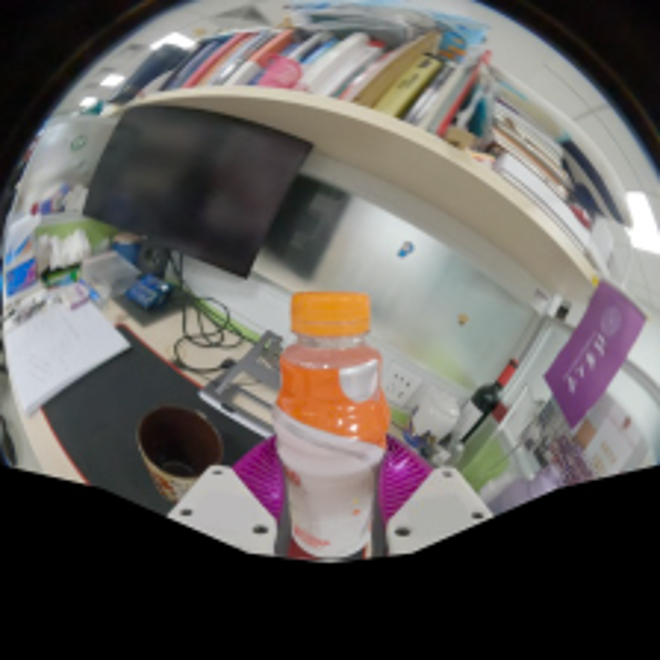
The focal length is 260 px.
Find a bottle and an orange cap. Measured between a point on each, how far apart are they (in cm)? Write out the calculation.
Bottle: at (331, 413), depth ~ 9.4 cm
Orange cap: at (319, 313), depth ~ 9.5 cm
Gap across the image ~ 3.8 cm
Depth gap = 9.5 - 9.4 = 0.1 cm
Total distance = sqrt(gap across the image**2 + depth gap**2) = sqrt(3.8**2 + 0.1**2) = 3.8 cm
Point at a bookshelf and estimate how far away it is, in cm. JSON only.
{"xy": [393, 151], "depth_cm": 30.7}
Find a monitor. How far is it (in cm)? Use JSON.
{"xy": [207, 187], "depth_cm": 42.3}
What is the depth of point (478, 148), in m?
0.241
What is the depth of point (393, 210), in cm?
48.7
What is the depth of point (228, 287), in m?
0.578
